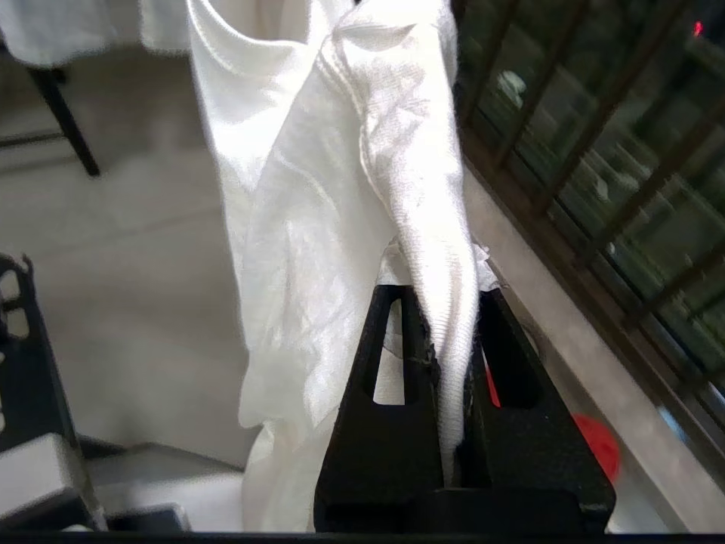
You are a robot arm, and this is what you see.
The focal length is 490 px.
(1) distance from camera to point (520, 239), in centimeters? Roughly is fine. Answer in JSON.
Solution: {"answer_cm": 93}
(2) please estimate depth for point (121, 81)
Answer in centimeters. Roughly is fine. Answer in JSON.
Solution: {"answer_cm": 149}
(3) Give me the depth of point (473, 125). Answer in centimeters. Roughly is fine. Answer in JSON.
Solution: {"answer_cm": 100}
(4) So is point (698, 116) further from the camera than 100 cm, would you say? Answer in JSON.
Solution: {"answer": false}
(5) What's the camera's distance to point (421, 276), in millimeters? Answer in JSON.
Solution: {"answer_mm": 94}
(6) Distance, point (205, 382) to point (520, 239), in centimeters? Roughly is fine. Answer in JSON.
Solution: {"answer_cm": 68}
